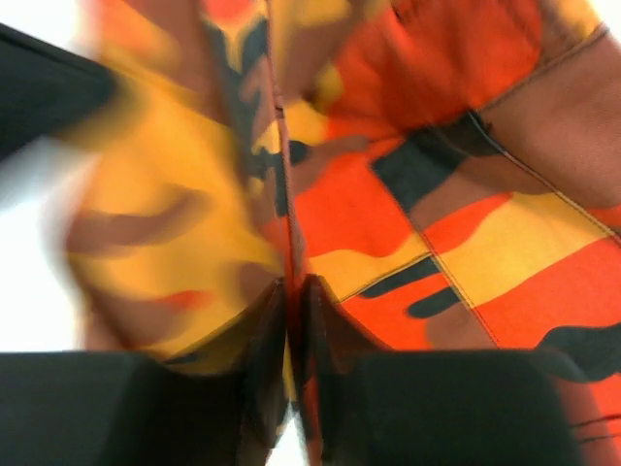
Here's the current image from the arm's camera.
**Question:** From where this photo was taken, how far away is the trousers at (408, 194)? I need it in inches. Just the number.
**Answer:** 8.0

**Question:** how far apart the trousers at (408, 194) and pixel (83, 219)
I need it in inches. Just the number.
**Answer:** 7.2

**Question:** Which lies at a shorter distance from the camera: pixel (83, 219) or pixel (276, 357)?
**Answer:** pixel (276, 357)

**Question:** Depth reading at pixel (539, 194)? I need it in inches. Just the number.
**Answer:** 7.5

**Question:** How far does the camera sit from pixel (156, 151)? I need it in inches. Just the number.
**Answer:** 8.5

**Question:** What's the length of the vector from pixel (276, 357) to pixel (83, 214)? I need it in inches. Just the number.
**Answer:** 7.4

